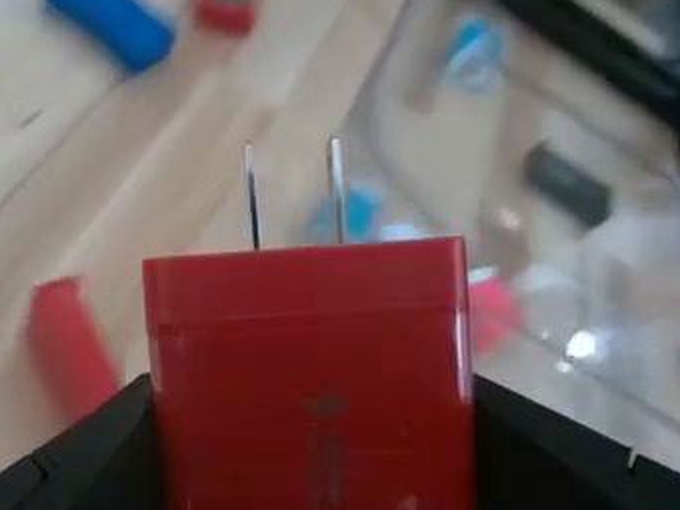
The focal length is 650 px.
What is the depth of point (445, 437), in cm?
8.9
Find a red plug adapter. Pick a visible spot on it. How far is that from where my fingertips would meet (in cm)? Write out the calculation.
Where the fingertips would meet: pixel (318, 402), depth ≈ 11.0 cm
Red plug adapter: pixel (311, 433), depth ≈ 8.8 cm
Ahead = object depth - fingertip depth = 8.8 - 11.0 = -2.2 cm
Right of the fingertips ≈ -0.3 cm
Down from the fingertips ≈ 0.0 cm
Total distance = √(ahead² + right² + down²) = √((-2.2)² + (-0.3)² + 0.0²) = 2.2 cm
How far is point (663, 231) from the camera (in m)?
0.491
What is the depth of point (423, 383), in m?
0.089
